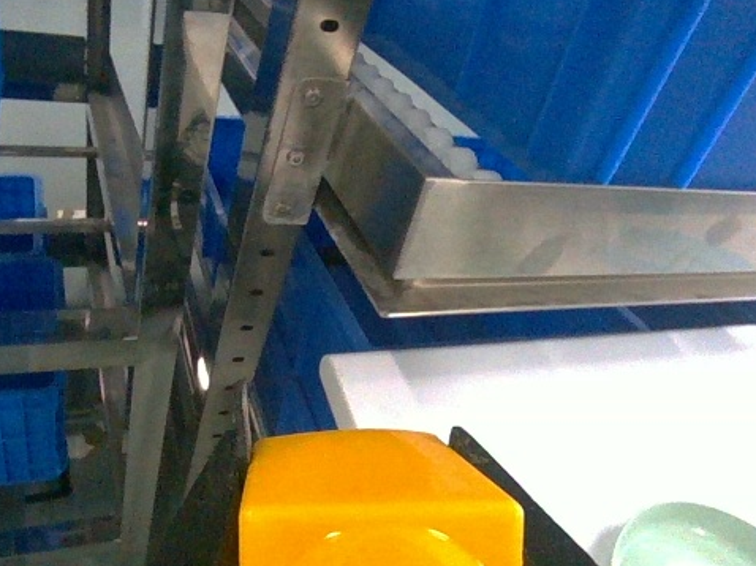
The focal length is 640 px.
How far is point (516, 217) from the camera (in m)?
0.394
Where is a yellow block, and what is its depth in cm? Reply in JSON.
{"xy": [380, 547], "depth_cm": 6.9}
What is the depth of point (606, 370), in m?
0.559
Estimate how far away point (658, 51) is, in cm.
35.3
